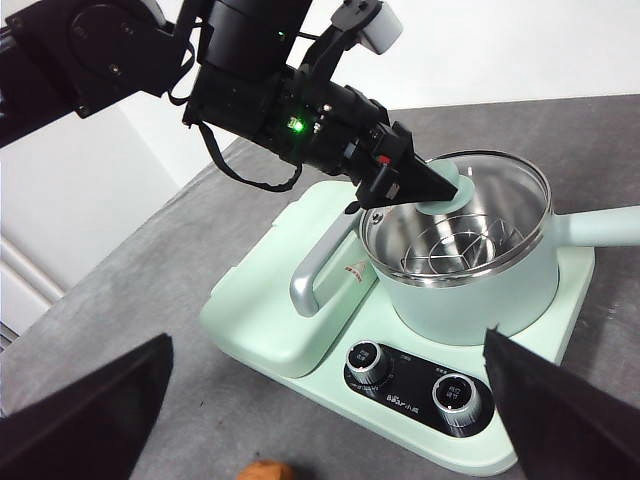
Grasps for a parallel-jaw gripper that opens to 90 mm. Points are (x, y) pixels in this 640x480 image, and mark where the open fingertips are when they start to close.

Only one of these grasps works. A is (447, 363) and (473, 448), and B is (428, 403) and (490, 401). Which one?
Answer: B

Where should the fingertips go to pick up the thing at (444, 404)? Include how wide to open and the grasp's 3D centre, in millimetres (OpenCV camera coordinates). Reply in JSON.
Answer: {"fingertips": [[411, 408], [509, 394]], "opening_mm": 75, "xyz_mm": [102, 128, 354]}

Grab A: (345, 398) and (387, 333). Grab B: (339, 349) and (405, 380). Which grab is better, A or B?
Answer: B

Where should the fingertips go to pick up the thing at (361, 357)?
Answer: [[337, 347], [404, 386]]

